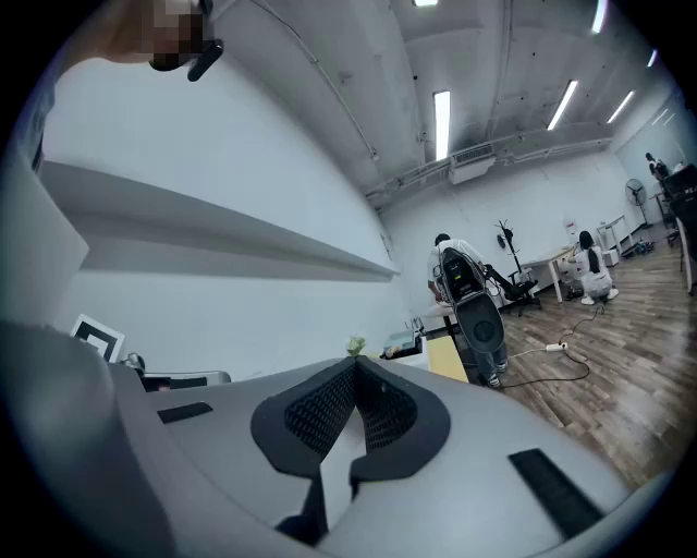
Please report the distance between the lens and the table seen at x=445, y=355. (Unit: centimeters) Number only.
69.2

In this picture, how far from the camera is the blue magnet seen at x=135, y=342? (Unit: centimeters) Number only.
Not found

